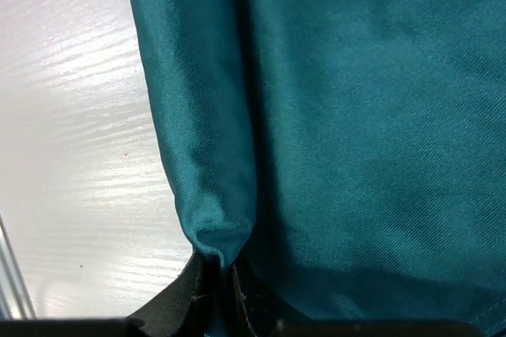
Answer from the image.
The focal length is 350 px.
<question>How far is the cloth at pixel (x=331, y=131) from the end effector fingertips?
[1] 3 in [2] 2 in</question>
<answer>1</answer>
